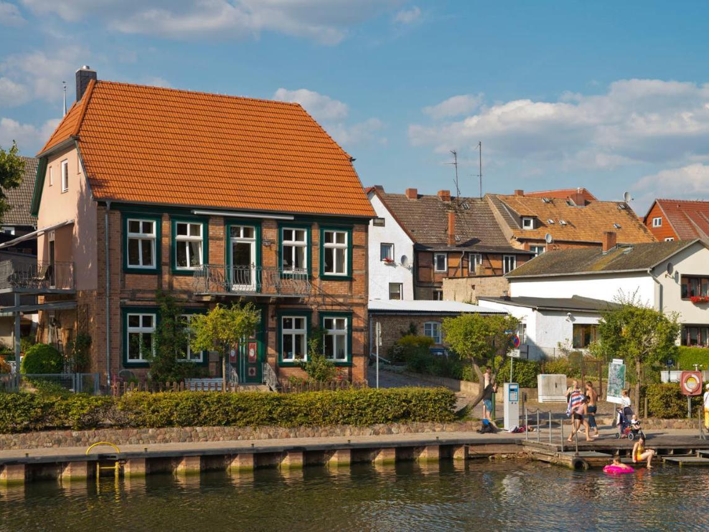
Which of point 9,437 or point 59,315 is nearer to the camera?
point 9,437

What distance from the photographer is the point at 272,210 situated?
36605mm

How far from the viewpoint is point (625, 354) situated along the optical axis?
34.6m

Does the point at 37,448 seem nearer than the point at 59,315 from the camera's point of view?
Yes

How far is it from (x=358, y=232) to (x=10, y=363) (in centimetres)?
1469

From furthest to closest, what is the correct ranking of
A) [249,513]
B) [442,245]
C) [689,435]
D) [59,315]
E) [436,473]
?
[442,245] → [59,315] → [689,435] → [436,473] → [249,513]

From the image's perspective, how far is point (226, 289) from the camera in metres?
35.2

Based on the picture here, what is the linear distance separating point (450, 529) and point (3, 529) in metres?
9.16

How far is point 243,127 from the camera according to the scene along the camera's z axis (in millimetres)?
40156

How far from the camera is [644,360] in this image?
34.7 meters

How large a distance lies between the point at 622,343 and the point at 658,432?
11.3 ft

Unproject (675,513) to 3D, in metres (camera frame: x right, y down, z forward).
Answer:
(7.17, 5.52, 21.92)

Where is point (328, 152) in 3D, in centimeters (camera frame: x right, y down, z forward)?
(-106, -471, 4080)

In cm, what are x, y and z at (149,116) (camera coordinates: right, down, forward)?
(-801, -582, 3848)

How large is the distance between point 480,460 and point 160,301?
12706 millimetres

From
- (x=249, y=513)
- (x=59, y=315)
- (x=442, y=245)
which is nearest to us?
(x=249, y=513)

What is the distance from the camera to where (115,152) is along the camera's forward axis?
36085 millimetres

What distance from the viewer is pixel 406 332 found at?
48877 millimetres

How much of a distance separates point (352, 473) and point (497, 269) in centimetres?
4385

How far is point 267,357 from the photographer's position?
3633cm

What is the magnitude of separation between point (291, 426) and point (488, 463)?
599cm

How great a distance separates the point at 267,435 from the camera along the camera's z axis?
29.3 m
